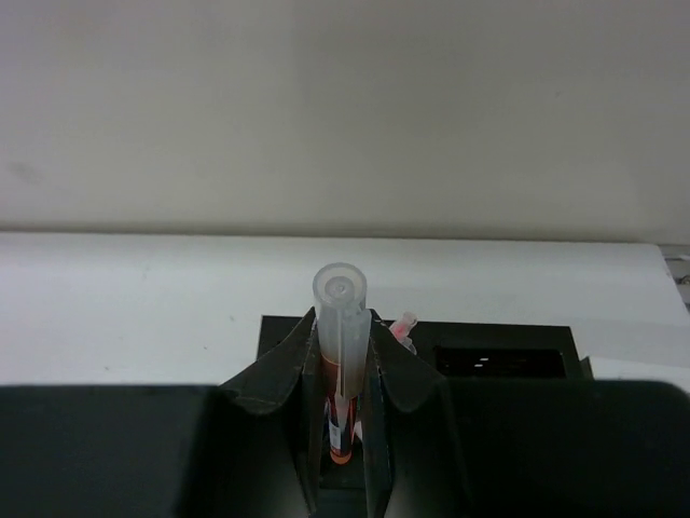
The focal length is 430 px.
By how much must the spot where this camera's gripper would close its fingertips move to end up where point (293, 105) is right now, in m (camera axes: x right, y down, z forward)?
(-0.034, -0.131, 0.158)

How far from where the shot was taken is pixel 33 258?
0.414 metres

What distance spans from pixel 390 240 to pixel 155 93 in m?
0.248

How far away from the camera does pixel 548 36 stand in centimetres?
26.2

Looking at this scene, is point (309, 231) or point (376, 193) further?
point (309, 231)

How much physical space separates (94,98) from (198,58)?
8.9cm

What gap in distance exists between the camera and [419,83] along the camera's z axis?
11.47 inches

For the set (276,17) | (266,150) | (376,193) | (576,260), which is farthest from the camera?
(576,260)

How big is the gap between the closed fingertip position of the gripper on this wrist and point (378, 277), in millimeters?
266

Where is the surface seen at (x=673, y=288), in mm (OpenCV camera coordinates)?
(329, 31, 416)

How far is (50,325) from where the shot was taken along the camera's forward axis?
1.243ft

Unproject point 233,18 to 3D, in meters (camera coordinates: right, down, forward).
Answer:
(-0.065, -0.144, 0.254)

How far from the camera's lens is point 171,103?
0.999 feet

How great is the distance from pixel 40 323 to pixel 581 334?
0.494m

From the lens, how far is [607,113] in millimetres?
312

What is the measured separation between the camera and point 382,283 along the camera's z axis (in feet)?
1.343

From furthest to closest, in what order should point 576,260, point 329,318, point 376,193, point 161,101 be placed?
1. point 576,260
2. point 376,193
3. point 161,101
4. point 329,318

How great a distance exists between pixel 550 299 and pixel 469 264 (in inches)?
3.24

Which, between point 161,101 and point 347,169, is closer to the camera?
point 161,101

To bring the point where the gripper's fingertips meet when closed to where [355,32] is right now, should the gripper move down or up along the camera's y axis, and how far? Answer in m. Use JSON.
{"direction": "up", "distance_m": 0.159}

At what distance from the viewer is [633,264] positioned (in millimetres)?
429

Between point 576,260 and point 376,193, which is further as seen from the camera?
point 576,260

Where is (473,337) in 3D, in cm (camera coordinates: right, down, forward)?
(7.8, 4.7, 25.0)

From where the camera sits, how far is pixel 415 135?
0.331 m

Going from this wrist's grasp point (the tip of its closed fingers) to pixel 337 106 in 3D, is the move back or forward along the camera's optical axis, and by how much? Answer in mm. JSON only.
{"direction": "forward", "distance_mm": 159}

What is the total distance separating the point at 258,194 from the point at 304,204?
0.044 metres

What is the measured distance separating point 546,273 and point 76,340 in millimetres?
445
